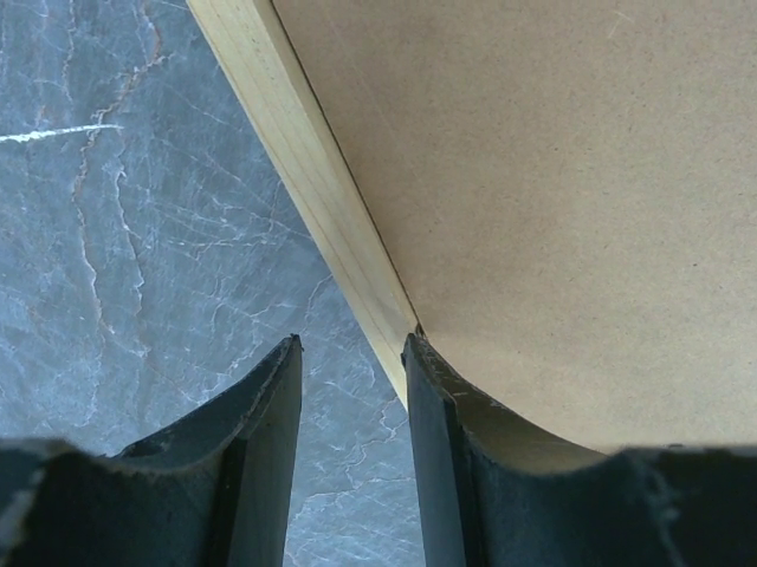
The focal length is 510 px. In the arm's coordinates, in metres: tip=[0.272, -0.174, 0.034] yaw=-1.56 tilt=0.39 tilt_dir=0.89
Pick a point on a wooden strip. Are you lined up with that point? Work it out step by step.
Wooden strip: pixel (239, 23)
Spot straight below the gripper: (364, 325)
Error right in the picture ≈ -0.030 m
Error up in the picture ≈ 0.083 m
Picture right, in the arm's axes = (cos(yaw), sin(yaw)) = (cos(-1.56), sin(-1.56)) = (0.011, -1.000)
Picture up, in the arm's axes = (-sin(yaw), cos(yaw)) = (1.000, 0.011)
Move = error right × picture right + error up × picture up = -0.030 × (0.011, -1.000) + 0.083 × (1.000, 0.011) = (0.083, 0.031) m
Target = tip + move = (0.272, -0.174) + (0.083, 0.031) = (0.355, -0.143) m
Length of the move = √(0.083² + 0.031²) = 0.089 m
Lined up (within 0.02 m)? 0.089 ≥ 0.02, so no
